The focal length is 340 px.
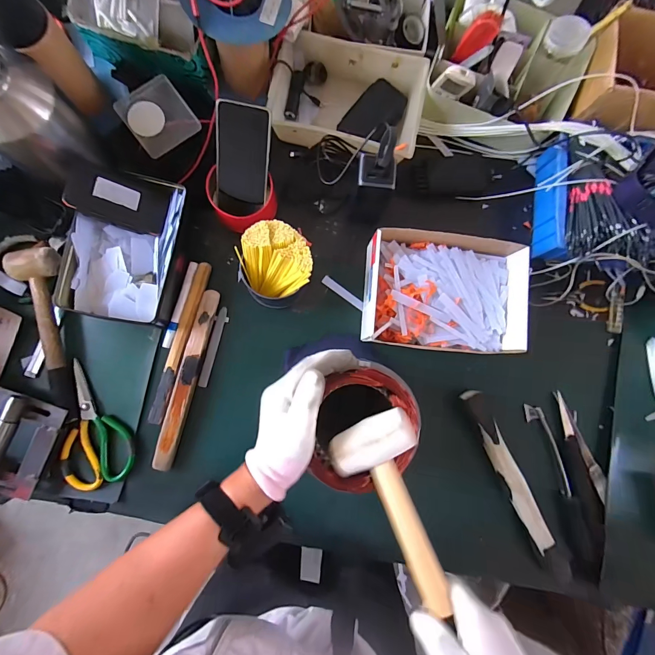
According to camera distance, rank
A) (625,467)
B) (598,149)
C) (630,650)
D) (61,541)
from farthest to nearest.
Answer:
(61,541)
(630,650)
(625,467)
(598,149)

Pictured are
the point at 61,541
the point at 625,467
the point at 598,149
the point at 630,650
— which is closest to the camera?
the point at 598,149

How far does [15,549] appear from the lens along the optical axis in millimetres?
1175

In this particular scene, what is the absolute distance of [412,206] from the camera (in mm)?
620

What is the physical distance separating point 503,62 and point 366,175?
0.32 meters

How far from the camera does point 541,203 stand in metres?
0.60

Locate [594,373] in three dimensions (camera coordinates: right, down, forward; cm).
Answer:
(47.7, 8.3, 60.6)

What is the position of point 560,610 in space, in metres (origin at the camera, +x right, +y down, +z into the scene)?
(0.633, 0.771, 0.922)

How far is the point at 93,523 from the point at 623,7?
1.83 meters

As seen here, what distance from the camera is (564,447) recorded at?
1.884 feet

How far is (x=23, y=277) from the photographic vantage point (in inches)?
20.07

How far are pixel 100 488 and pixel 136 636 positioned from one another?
0.31m

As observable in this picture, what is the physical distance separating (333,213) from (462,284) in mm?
250

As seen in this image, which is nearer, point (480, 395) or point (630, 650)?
point (480, 395)

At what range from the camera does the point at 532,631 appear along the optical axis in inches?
36.13

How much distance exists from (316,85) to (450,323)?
19.18 inches

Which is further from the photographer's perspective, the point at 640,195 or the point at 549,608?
the point at 549,608

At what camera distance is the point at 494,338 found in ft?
1.81

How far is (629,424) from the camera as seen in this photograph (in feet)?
1.95

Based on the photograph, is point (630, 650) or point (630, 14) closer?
point (630, 14)

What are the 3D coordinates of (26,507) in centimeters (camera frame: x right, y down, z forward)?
(-102.0, 60.9, 114.9)

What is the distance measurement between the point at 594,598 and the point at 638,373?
0.38m

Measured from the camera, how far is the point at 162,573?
0.28 m
